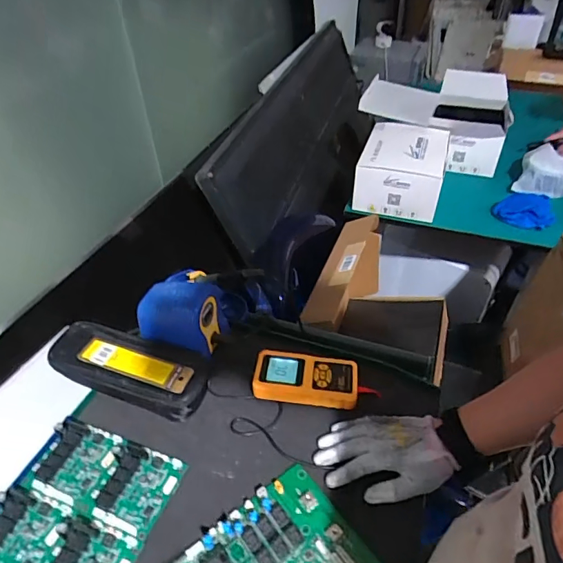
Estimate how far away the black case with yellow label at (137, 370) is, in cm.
63.2
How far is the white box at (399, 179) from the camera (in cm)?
112.5
